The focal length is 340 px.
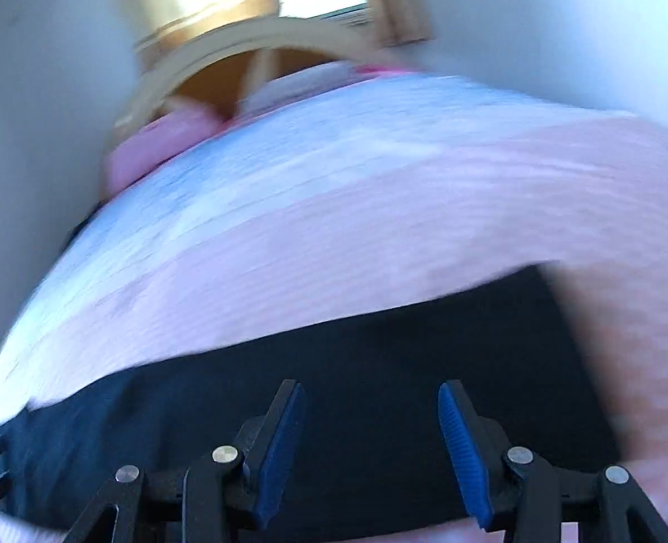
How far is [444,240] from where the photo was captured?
0.262 meters

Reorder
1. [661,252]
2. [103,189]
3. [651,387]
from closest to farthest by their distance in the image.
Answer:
[651,387] < [661,252] < [103,189]

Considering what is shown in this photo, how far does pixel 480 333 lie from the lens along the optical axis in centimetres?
18.5

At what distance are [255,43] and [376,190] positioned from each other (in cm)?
158.6

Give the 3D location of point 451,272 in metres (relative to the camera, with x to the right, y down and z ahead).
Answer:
(0.081, 0.000, 0.230)

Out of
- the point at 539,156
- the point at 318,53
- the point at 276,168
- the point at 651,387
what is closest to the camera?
the point at 651,387

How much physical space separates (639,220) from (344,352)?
25.8cm

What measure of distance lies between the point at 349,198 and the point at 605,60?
131.9 cm

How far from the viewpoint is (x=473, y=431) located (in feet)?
0.259

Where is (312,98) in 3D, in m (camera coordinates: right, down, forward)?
(-0.103, -0.723, 1.304)

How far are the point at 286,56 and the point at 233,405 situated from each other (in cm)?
179.5

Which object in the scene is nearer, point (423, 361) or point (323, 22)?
point (423, 361)

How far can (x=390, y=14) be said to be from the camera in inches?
55.86

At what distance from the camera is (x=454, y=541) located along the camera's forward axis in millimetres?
114

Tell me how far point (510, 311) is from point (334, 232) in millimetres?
201

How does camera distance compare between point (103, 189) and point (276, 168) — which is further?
point (103, 189)

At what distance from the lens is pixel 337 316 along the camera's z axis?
9.43 inches

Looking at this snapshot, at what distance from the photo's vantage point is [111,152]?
1.368 m

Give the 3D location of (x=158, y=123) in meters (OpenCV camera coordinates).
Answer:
(-0.831, -0.696, 1.350)

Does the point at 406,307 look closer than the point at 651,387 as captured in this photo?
No

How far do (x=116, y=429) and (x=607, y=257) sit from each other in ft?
1.324

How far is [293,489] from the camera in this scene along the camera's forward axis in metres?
0.155

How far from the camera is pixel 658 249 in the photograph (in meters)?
0.169
